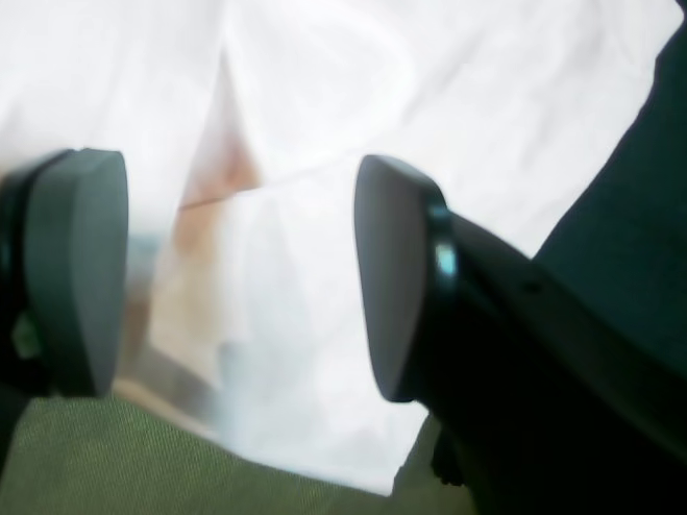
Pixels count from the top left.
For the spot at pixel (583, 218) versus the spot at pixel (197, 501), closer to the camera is the spot at pixel (583, 218).
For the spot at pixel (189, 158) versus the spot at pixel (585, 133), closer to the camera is the spot at pixel (189, 158).
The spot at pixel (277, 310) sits 17.7 cm from the camera.
